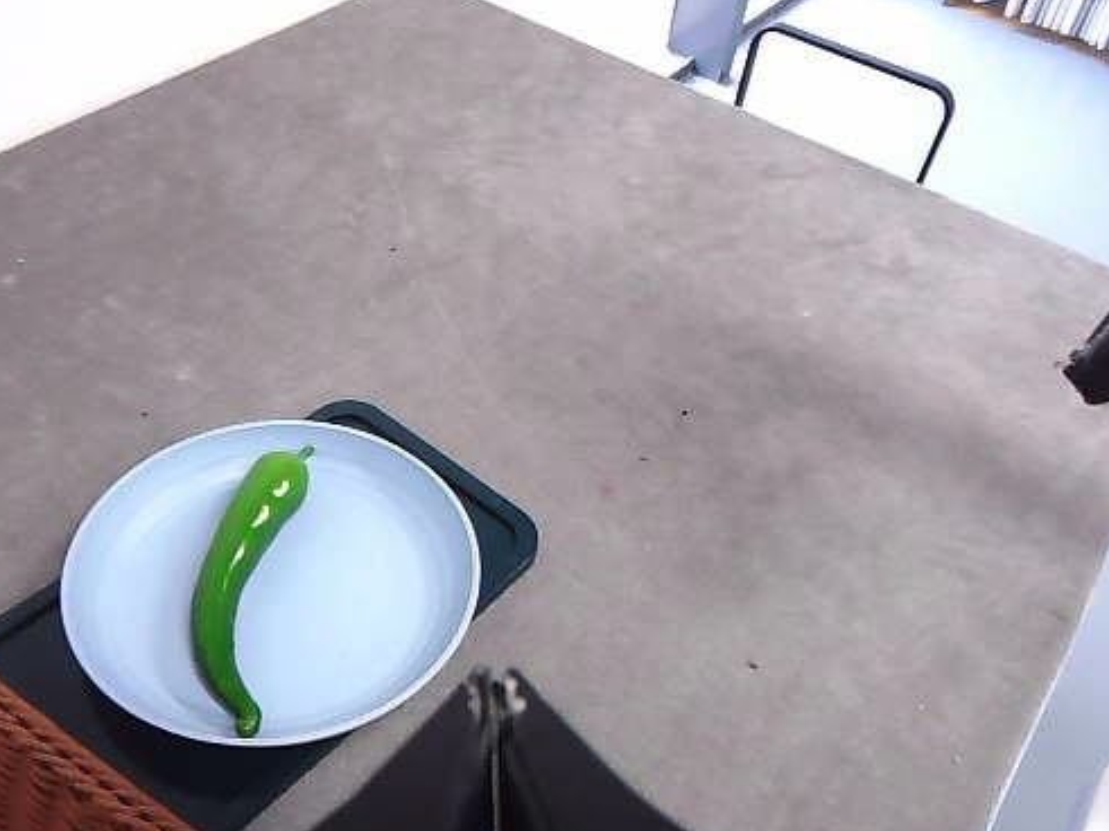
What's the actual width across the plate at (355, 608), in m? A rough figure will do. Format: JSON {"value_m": 0.20}
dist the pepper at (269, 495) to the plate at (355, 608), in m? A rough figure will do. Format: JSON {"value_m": 0.08}
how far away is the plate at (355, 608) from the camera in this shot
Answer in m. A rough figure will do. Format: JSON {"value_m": 0.53}
